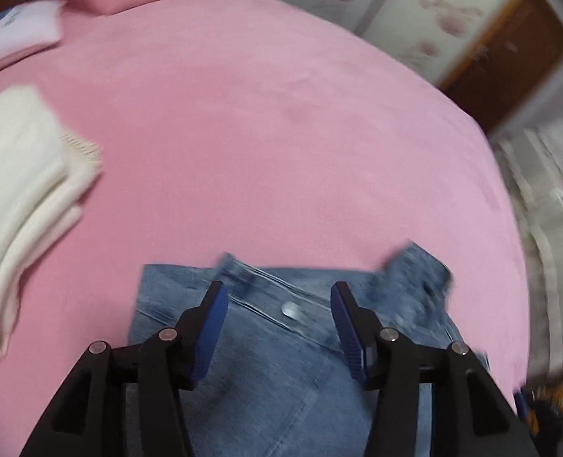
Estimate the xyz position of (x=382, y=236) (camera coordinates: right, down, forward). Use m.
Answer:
(0.167, 0.013, 0.392)

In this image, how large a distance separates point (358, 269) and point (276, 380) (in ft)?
0.640

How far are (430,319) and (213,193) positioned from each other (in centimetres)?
37.5

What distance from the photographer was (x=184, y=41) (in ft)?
1.470

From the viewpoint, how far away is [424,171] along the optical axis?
528 mm

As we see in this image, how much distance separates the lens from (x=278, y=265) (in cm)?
30.9

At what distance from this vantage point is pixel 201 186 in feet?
1.045

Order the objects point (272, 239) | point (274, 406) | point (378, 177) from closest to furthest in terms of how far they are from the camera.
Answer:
point (274, 406), point (272, 239), point (378, 177)

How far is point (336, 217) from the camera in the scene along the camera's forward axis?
0.374 metres

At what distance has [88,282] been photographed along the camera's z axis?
8.58 inches

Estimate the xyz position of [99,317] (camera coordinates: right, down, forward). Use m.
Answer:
(-0.199, 0.099, 0.209)

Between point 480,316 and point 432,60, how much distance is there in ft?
6.939

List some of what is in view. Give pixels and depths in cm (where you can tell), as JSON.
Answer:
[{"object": "pale pink pillow", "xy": [13, 38]}, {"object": "pink bedspread", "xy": [266, 123], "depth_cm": 40.8}, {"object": "metal waist button", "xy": [291, 310], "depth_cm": 27.2}, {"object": "jeans", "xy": [270, 368], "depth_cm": 23.5}, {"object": "folded cream garment", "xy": [21, 201]}]

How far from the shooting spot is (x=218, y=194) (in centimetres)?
32.3

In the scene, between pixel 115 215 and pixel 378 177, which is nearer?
pixel 115 215

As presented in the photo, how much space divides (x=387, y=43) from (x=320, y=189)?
1997mm

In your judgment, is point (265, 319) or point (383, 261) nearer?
point (265, 319)

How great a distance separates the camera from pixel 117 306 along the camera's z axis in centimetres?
22.3
